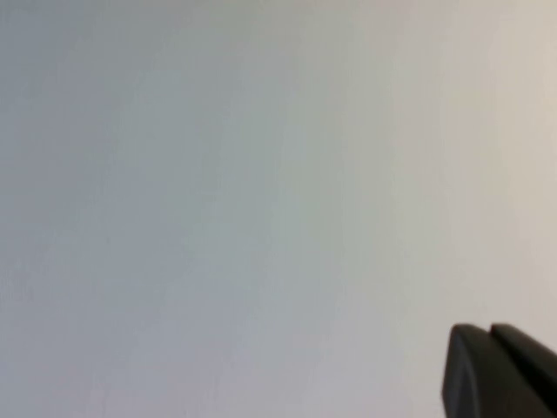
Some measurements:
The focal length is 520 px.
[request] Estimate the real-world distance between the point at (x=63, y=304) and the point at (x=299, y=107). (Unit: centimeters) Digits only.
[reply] 27.4
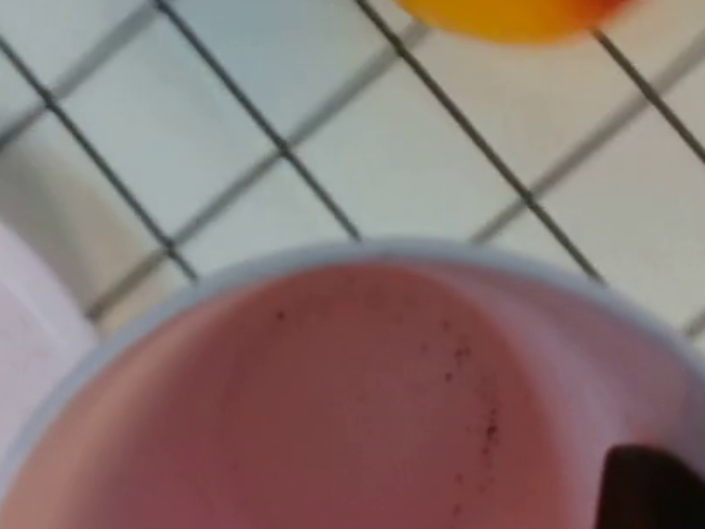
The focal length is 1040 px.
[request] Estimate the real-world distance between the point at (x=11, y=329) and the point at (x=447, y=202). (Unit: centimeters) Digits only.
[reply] 13.0
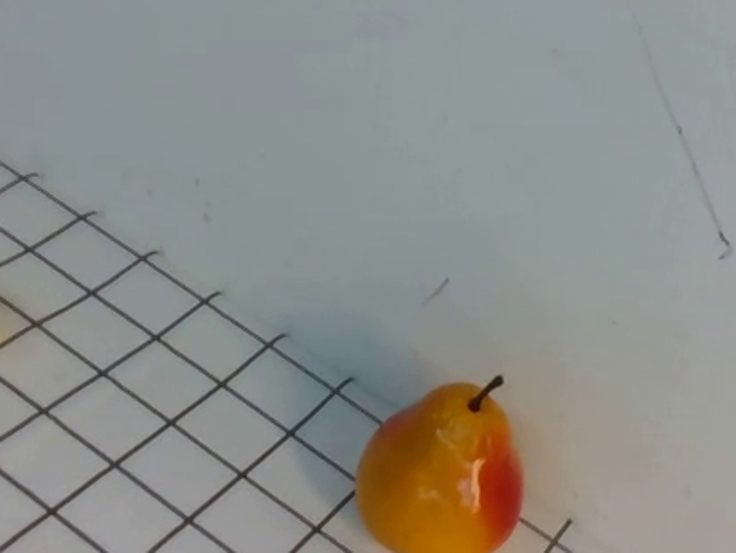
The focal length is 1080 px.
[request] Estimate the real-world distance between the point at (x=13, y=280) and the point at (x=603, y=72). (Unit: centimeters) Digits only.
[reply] 36.0
